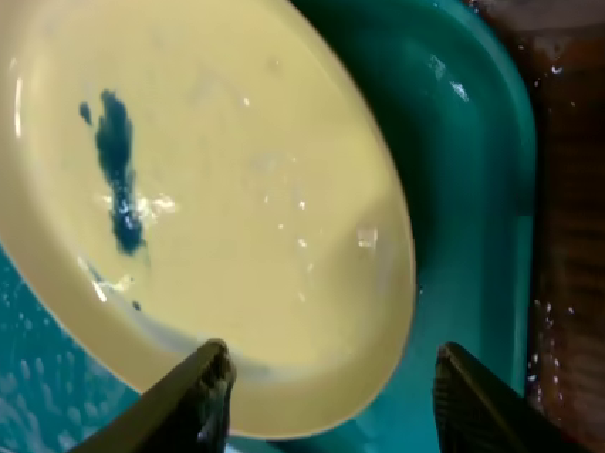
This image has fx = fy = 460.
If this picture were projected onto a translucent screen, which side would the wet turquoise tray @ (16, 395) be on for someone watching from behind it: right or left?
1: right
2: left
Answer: 1
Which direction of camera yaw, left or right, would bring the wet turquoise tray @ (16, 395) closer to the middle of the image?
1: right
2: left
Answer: 2
